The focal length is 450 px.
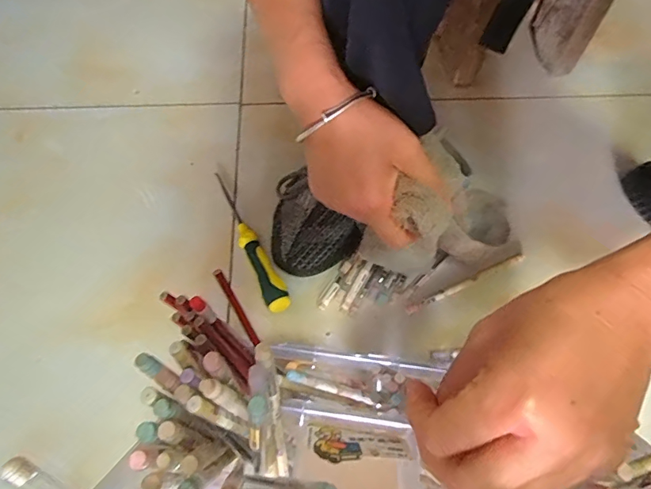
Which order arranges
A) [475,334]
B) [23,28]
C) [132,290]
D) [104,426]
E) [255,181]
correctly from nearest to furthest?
[475,334]
[104,426]
[132,290]
[255,181]
[23,28]

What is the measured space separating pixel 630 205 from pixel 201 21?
69.6cm

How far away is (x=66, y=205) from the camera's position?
547mm

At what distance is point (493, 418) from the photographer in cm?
18.4

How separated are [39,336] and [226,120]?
34.9cm

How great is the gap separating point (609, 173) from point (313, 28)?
46.3 cm

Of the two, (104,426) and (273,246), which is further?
(273,246)

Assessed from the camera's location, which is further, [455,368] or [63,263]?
[63,263]

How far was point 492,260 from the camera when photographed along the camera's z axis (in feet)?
1.724

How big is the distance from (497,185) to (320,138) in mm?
338

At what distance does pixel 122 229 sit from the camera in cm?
53.4

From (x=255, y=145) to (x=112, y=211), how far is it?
19.7 cm

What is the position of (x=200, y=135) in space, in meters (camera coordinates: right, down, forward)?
(-0.169, -0.147, 0.609)

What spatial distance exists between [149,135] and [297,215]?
0.257 meters

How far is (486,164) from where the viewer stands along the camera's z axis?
1.967 ft

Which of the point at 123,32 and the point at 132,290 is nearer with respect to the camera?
the point at 132,290

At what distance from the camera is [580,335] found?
0.192 metres

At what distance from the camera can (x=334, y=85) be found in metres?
0.297

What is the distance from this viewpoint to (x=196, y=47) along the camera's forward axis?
2.464 ft

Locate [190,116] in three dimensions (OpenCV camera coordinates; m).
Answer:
(-0.189, -0.178, 0.627)

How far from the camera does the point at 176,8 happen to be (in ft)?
2.534

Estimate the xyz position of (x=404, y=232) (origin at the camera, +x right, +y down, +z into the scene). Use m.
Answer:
(0.057, -0.009, 0.326)

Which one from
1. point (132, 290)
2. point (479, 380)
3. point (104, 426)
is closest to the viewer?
point (479, 380)
